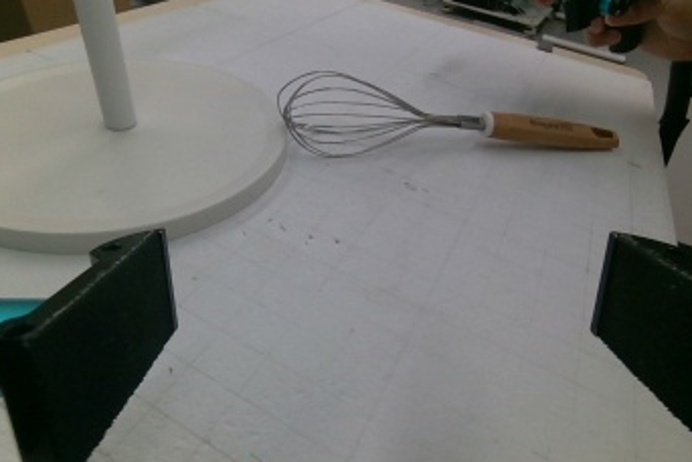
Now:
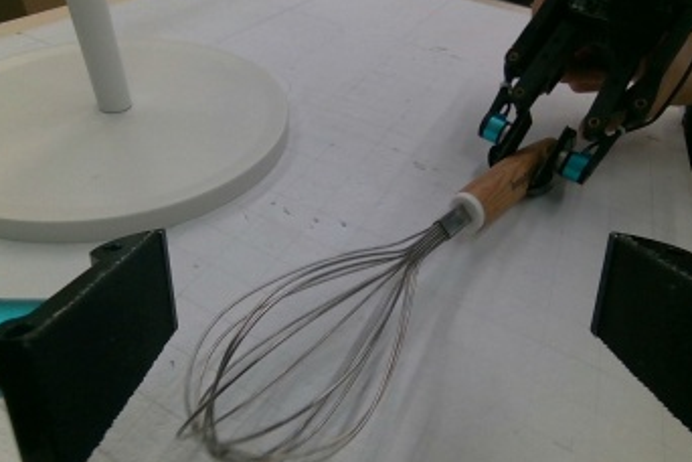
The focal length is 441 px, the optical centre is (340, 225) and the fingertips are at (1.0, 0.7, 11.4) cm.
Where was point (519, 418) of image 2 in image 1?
[499, 428]
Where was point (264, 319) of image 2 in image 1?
[260, 330]
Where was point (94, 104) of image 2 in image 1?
[100, 121]
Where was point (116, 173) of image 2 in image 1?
[120, 188]
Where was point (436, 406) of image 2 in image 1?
[421, 415]
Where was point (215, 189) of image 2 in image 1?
[215, 205]
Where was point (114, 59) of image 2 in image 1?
[122, 79]
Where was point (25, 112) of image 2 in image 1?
[34, 128]
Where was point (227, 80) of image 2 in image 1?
[228, 100]
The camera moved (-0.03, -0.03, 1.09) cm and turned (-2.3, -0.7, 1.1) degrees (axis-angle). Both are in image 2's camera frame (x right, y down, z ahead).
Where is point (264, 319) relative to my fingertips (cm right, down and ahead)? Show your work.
Match in image 1: (260, 330)
Lens distortion: small
Without the rotation = (260, 330) rotated by (2.3, 0.7, -1.1) degrees = (268, 313)
Parallax in y = 313 - 319 = -6 px, too small to triangulate
Depth ~ 18.2 cm
Right of the camera = (x - centre x) * depth / focal length = (264 - 340) * 18.2 / 441 = -3.1 cm
Down from the camera = (y - centre y) * depth / focal length = (319 - 225) * 18.2 / 441 = 3.9 cm
From the fingertips = (right, down, depth) - fingertips = (-3.1, 3.9, 18.2) - (1.0, 0.7, 11.4) = (-4.1, 3.2, 6.8) cm
Would the fingertips close on that exact spot? no
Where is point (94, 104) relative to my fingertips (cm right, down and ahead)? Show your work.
Match in image 1: (100, 121)
Lens distortion: small
Without the rotation = (100, 121) rotated by (2.3, 0.7, -1.1) degrees = (102, 107)
Parallax in x = 102 - 94 = 8 px, too small to triangulate
Depth ~ 26.7 cm
Right of the camera ~ -15.1 cm
Down from the camera ~ -7.4 cm
From the fingertips = (right, down, depth) - fingertips = (-15.1, -7.4, 26.7) - (1.0, 0.7, 11.4) = (-16.1, -8.1, 15.3) cm
Would the fingertips close on that exact spot? no
